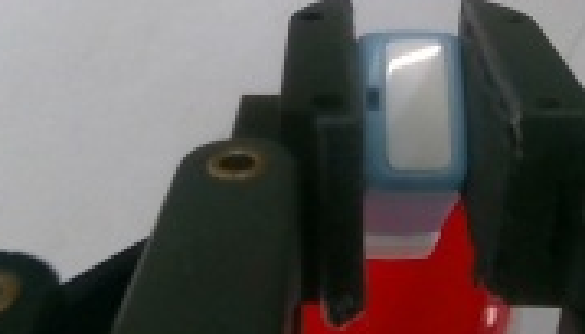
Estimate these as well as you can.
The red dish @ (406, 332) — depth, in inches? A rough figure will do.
Roughly 7 inches.
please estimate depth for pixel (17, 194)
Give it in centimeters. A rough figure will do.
Roughly 21 centimeters.
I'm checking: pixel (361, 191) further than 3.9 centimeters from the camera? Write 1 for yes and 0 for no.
1
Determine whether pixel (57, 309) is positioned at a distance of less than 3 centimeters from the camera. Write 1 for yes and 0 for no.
0
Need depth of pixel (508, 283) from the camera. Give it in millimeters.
Roughly 92 millimeters.
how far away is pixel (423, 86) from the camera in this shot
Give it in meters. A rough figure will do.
Roughly 0.10 meters.
